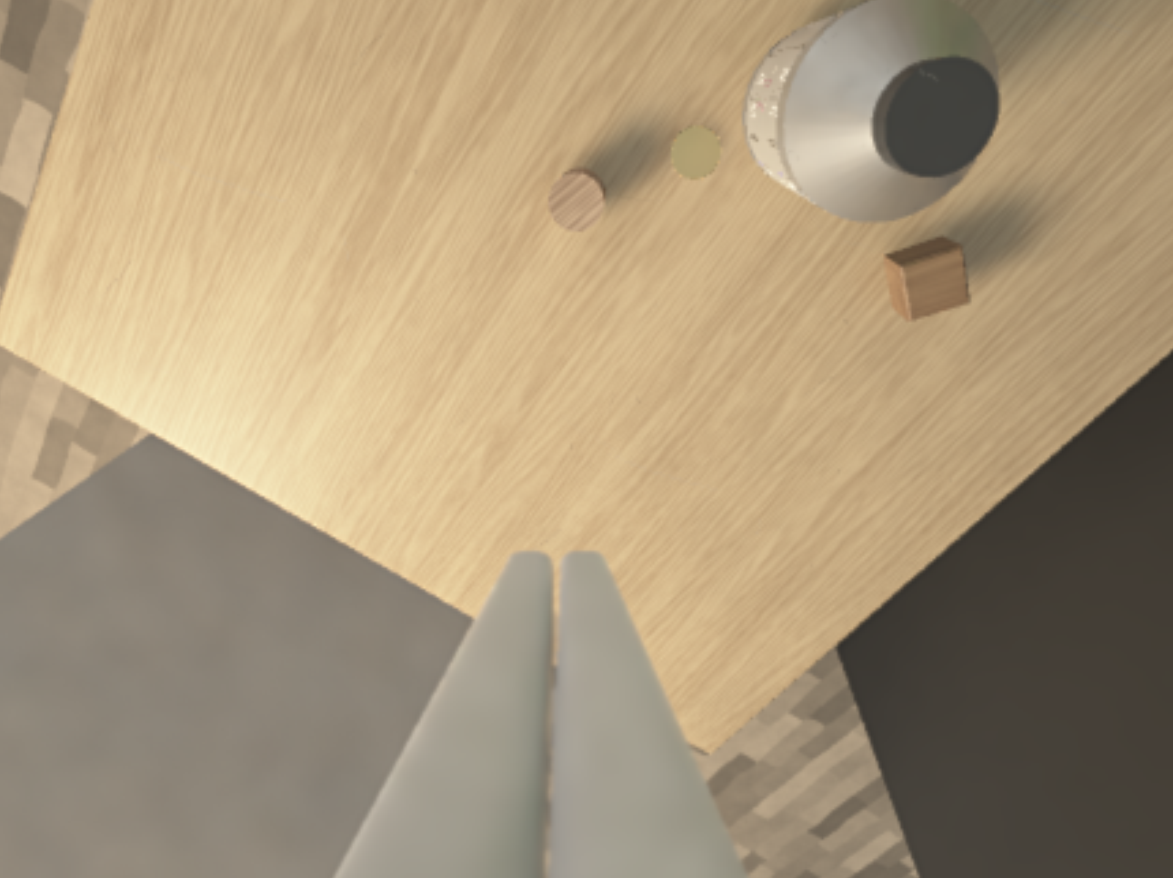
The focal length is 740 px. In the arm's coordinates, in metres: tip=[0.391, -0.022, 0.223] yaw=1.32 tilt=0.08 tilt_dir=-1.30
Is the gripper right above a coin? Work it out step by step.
Coin: at (696, 151)
Where the gripper would land: (612, 237)
Error right in the image ≈ 0.040 m
Error up in the image ≈ 0.039 m
Image right, in the arm's axes = (cos(yaw), sin(yaw)) = (cos(1.32), sin(1.32)) = (0.248, 0.969)
Image up, in the arm's axes = (-sin(yaw), cos(yaw)) = (-0.969, 0.248)
Move = error right × image right + error up × image up = 0.040 × (0.248, 0.969) + 0.039 × (-0.969, 0.248) = (-0.028, 0.048) m
Target = tip + move = (0.391, -0.022) + (-0.028, 0.048) = (0.363, 0.026) m
Length of the move = √((-0.028)² + 0.048²) = 0.056 m
Lined up (within 0.02 m)? 0.056 ≥ 0.02, so no
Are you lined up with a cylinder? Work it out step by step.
Cylinder: at (576, 200)
Where the gripper would land: (612, 237)
Error right in the image ≈ -0.016 m
Error up in the image ≈ 0.021 m
Image right, in the arm's axes = (cos(yaw), sin(yaw)) = (cos(1.32), sin(1.32)) = (0.248, 0.969)
Image up, in the arm's axes = (-sin(yaw), cos(yaw)) = (-0.969, 0.248)
Move = error right × image right + error up × image up = -0.016 × (0.248, 0.969) + 0.021 × (-0.969, 0.248) = (-0.024, -0.010) m
Target = tip + move = (0.391, -0.022) + (-0.024, -0.010) = (0.367, -0.032) m
Length of the move = √((-0.024)² + (-0.010)²) = 0.026 m
Lined up (within 0.02 m)? 0.026 ≥ 0.02, so no
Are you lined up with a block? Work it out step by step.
Block: at (926, 279)
Where the gripper would land: (612, 237)
Error right in the image ≈ 0.146 m
Error up in the image ≈ -0.014 m
Image right, in the arm's axes = (cos(yaw), sin(yaw)) = (cos(1.32), sin(1.32)) = (0.248, 0.969)
Image up, in the arm's axes = (-sin(yaw), cos(yaw)) = (-0.969, 0.248)
Move = error right × image right + error up × image up = 0.146 × (0.248, 0.969) + (-0.014) × (-0.969, 0.248) = (0.050, 0.138) m
Target = tip + move = (0.391, -0.022) + (0.050, 0.138) = (0.441, 0.116) m
Length of the move = √(0.050² + 0.138²) = 0.147 m
Lined up (within 0.02 m)? 0.147 ≥ 0.02, so no
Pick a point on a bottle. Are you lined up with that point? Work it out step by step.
Bottle: at (866, 118)
Where the gripper would land: (612, 237)
Error right in the image ≈ 0.078 m
Error up in the image ≈ 0.056 m
Image right, in the arm's axes = (cos(yaw), sin(yaw)) = (cos(1.32), sin(1.32)) = (0.248, 0.969)
Image up, in the arm's axes = (-sin(yaw), cos(yaw)) = (-0.969, 0.248)
Move = error right × image right + error up × image up = 0.078 × (0.248, 0.969) + 0.056 × (-0.969, 0.248) = (-0.035, 0.089) m
Target = tip + move = (0.391, -0.022) + (-0.035, 0.089) = (0.356, 0.067) m
Length of the move = √((-0.035)² + 0.089²) = 0.096 m
Lined up (within 0.02 m)? 0.096 ≥ 0.02, so no
